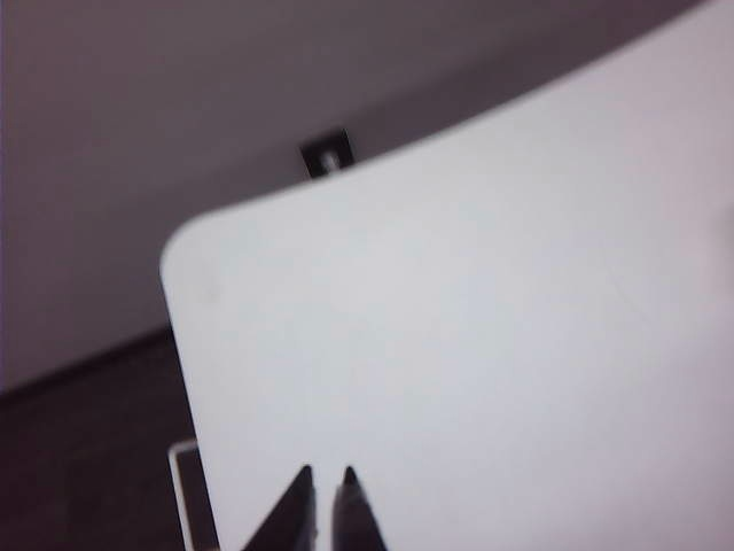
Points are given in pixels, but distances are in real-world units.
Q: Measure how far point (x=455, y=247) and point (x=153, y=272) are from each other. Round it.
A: 79 cm
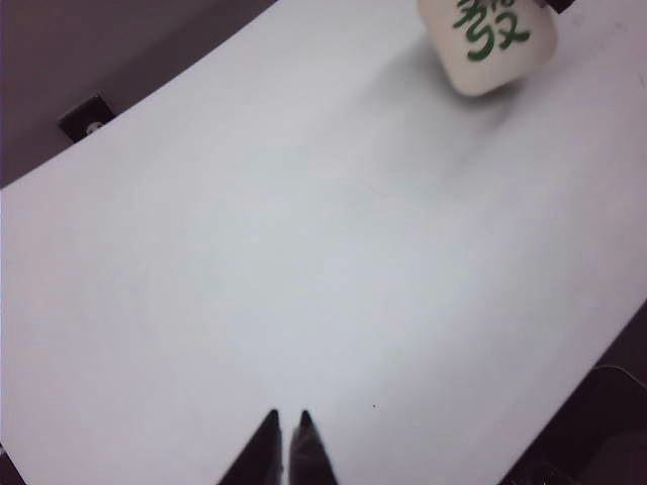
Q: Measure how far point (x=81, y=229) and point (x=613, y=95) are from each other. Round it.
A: 49 cm
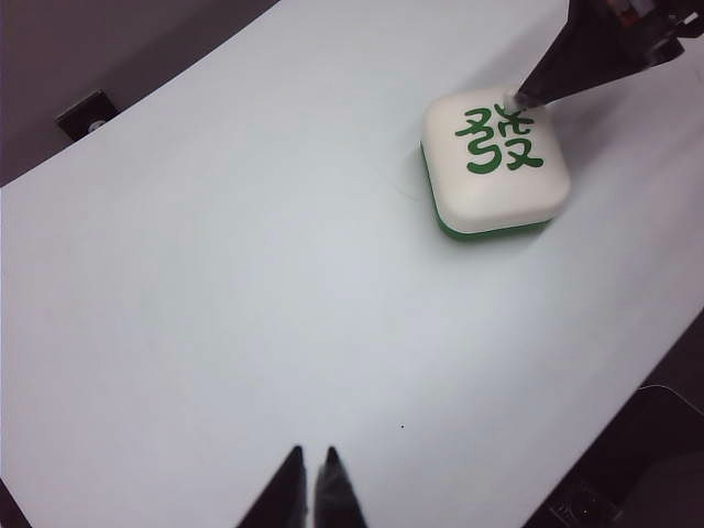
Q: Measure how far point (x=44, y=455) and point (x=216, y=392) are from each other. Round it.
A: 12 cm
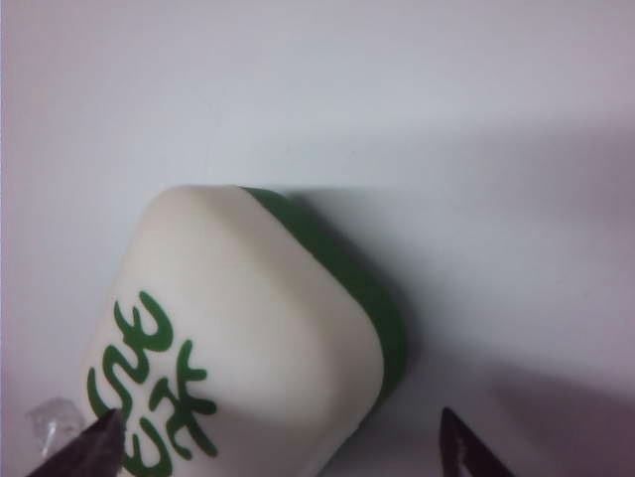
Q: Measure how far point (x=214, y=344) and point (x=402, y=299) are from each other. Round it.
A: 7 cm
